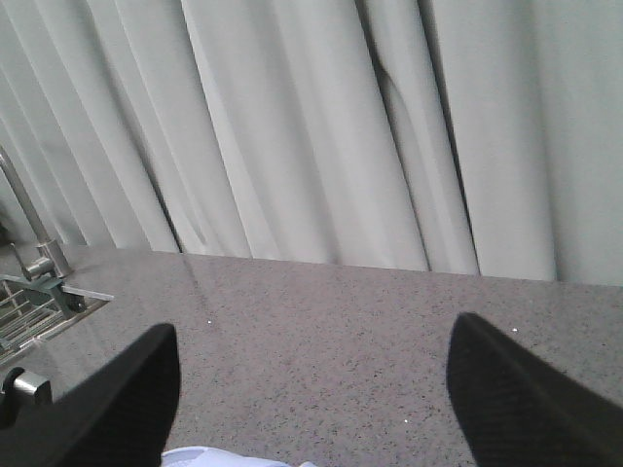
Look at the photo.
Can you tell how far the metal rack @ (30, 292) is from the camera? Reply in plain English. Along the camera's viewing axis, the metal rack @ (30, 292) is 114.5 centimetres out.
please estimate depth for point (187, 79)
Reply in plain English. The depth of point (187, 79) is 81.7 centimetres.
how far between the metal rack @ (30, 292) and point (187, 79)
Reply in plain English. A string stretched from the metal rack @ (30, 292) to point (187, 79) would measure 69.8 centimetres.
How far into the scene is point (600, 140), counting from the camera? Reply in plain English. The distance between the camera and point (600, 140) comes out to 52.3 centimetres.
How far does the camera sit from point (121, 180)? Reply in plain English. Looking through the camera, point (121, 180) is about 106.0 centimetres away.
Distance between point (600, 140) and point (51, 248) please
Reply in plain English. A string stretched from point (600, 140) to point (51, 248) would measure 108.5 centimetres.
